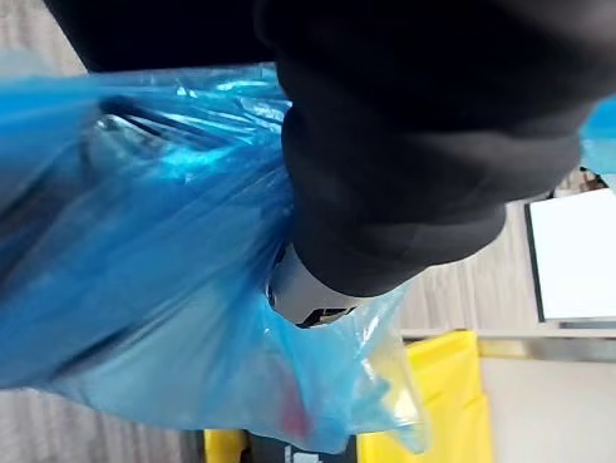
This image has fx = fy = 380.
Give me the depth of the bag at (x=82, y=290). approximately 11.8 cm
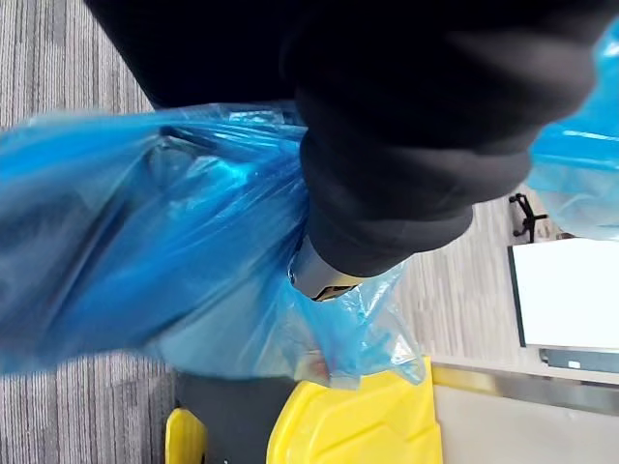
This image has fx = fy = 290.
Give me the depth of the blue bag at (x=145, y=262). approximately 11.8 cm
